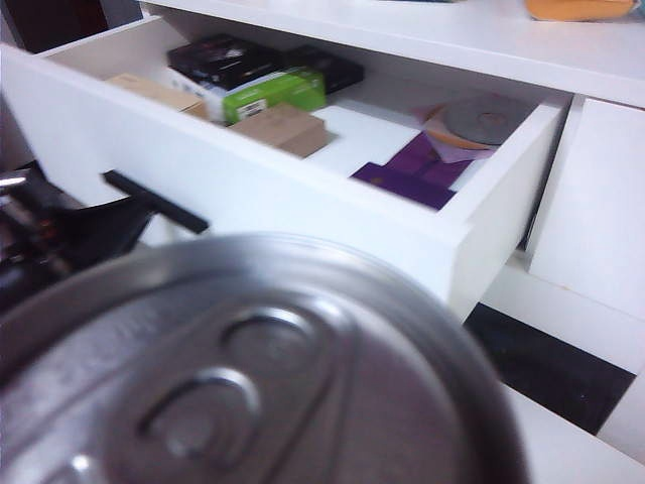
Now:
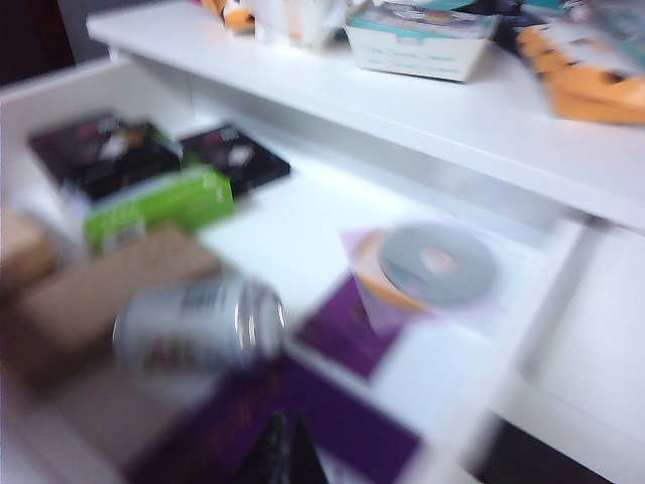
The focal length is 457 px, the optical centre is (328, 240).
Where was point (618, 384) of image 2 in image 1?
[600, 259]
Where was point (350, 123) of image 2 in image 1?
[348, 41]
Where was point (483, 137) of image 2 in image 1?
[464, 38]
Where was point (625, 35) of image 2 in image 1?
out of view
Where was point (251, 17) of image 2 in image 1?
out of view
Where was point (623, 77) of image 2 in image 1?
out of view
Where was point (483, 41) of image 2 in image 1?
out of view
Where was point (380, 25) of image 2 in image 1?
out of view
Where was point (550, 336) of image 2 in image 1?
[536, 220]
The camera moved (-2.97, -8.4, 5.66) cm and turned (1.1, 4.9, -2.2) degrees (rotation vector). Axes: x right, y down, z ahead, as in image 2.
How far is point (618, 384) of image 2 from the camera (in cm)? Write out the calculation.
In image 1: (600, 259)
Lens distortion: small
With the camera's turn undone = (600, 259) rotated by (-1.1, -4.9, 2.2) degrees = (549, 276)
Parallax in y = 276 - 384 = -108 px
Pixels from centre = 276 - 240 = 36 px
Depth = (focal length × move down - pixels from centre × move ahead) / parallax = (457 × (-8.4) - 36 × 5.66) / (-108) = (-3838.8 - 203.76) / (-108) = -4042.56 / (-108) = 37.4 cm
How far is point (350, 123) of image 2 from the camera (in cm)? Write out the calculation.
In image 1: (348, 41)
Lens distortion: small
With the camera's turn undone = (348, 41) rotated by (-1.1, -4.9, 2.2) degrees = (316, 52)
Parallax in y = 52 - 123 = -71 px
Pixels from centre = 52 - 240 = -188 px
Depth = (focal length × move down - pixels from centre × move ahead) / parallax = (457 × (-8.4) - (-188) × 5.66) / (-71) = (-3838.8 - (-1064.08)) / (-71) = -2774.72 / (-71) = 39.1 cm
